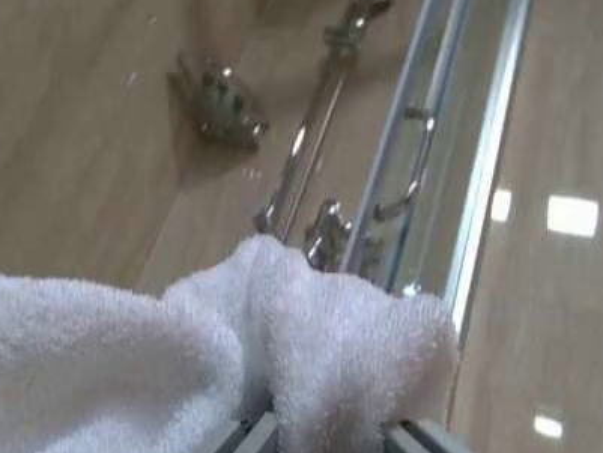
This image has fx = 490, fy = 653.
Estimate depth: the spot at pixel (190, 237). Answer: about 1.29 metres
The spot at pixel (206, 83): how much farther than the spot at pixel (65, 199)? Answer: about 0.20 metres
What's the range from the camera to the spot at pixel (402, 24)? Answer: about 1.28 metres
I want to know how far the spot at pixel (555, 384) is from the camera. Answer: about 0.84 metres
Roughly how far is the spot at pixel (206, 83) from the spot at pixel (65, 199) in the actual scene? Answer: about 0.41 metres
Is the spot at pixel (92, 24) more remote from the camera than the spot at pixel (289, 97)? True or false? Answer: false
